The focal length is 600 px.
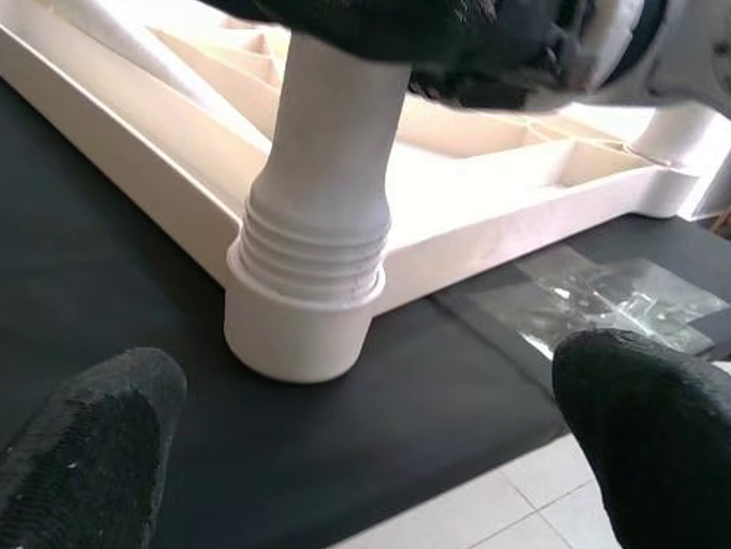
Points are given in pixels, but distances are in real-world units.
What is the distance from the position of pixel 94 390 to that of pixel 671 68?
0.21m

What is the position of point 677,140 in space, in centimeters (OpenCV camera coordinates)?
(21.6, -9.2, 42.8)

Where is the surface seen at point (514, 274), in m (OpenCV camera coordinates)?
(0.081, 0.000, 0.332)

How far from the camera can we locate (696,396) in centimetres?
7.3

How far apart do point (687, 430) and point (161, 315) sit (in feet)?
0.66

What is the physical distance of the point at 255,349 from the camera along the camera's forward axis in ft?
0.70

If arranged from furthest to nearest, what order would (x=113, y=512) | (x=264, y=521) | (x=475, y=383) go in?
(x=475, y=383)
(x=264, y=521)
(x=113, y=512)

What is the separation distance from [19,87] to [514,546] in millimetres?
910

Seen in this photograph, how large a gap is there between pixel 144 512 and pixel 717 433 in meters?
0.07

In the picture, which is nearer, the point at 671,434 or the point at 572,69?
the point at 671,434

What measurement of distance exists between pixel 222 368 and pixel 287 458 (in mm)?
46

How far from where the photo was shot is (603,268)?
1.187 ft

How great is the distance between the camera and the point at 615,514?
0.275 ft

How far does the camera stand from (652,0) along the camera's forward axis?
0.19 meters

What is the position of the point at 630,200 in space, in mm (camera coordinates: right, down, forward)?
(185, -51, 430)

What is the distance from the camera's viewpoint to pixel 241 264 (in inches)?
8.08

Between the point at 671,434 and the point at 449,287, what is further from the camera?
the point at 449,287

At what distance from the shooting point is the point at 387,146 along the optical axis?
0.18 metres

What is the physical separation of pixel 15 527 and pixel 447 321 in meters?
0.23

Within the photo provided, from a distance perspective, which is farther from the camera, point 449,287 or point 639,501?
point 449,287

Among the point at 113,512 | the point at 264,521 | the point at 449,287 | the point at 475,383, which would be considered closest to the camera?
the point at 113,512

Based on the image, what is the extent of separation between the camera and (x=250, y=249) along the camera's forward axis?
0.20 meters

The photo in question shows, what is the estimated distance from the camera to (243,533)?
16.6 cm
